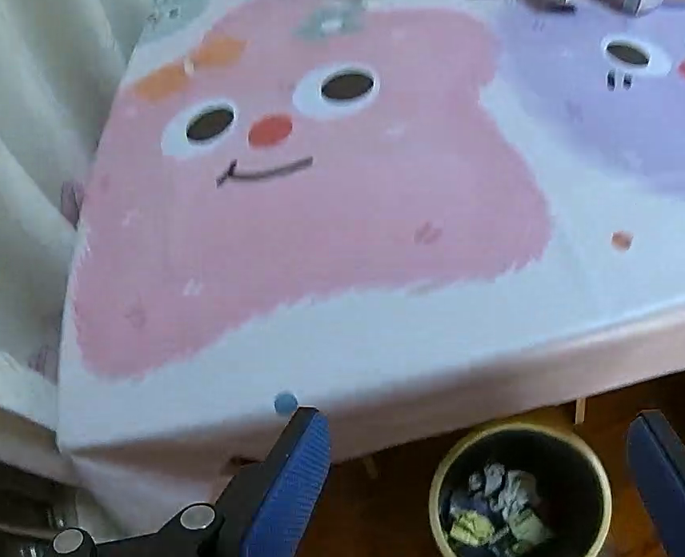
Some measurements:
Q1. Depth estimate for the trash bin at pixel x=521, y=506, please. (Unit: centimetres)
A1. Around 68.5 centimetres.

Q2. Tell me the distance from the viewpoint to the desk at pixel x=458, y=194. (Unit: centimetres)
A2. Around 30.9 centimetres.

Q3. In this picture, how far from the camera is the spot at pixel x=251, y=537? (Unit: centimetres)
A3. Around 7.9 centimetres.

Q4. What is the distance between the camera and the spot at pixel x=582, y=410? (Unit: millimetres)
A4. Around 778 millimetres.

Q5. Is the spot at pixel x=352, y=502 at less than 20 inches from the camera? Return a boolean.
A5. False

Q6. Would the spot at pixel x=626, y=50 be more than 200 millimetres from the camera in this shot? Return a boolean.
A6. True

